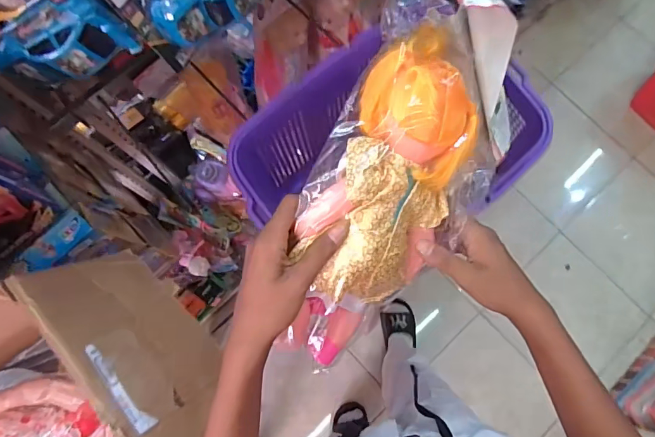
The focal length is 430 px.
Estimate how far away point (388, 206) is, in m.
0.362
